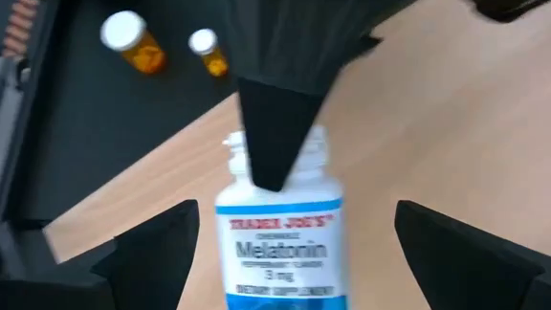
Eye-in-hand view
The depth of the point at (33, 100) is 394 mm.
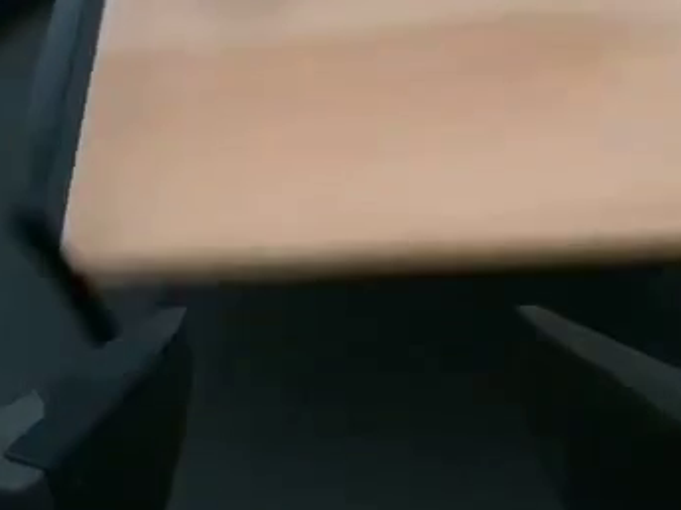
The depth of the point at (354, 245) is 208 mm.
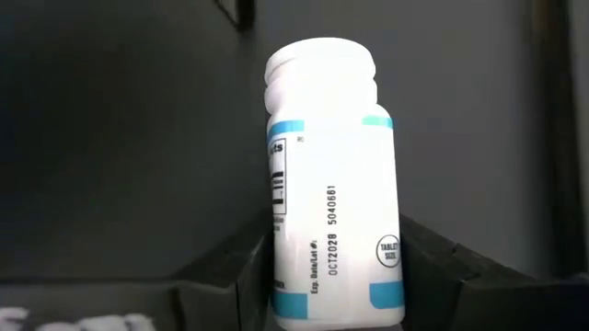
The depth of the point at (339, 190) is 77 mm.
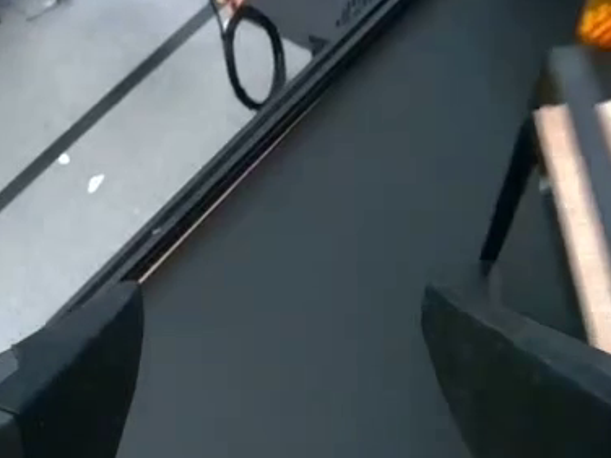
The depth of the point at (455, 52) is 438 mm.
